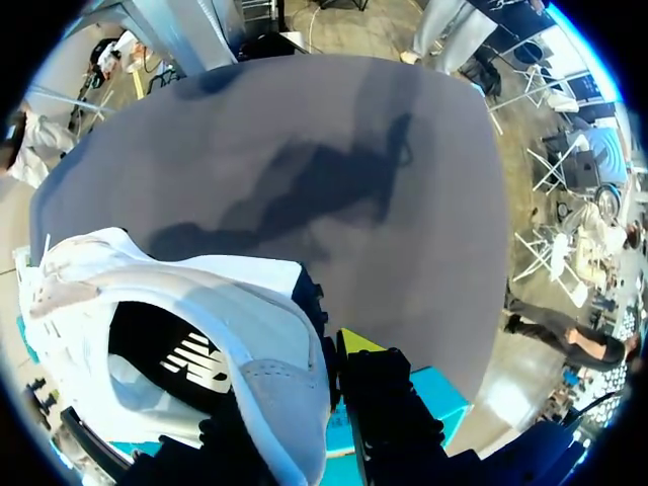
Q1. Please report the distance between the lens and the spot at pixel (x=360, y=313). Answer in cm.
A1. 33.5 cm.

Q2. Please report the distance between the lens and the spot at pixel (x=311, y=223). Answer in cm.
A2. 31.1 cm.

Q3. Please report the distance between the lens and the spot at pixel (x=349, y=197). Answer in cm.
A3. 31.3 cm.

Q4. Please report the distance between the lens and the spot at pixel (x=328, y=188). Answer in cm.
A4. 30.8 cm.

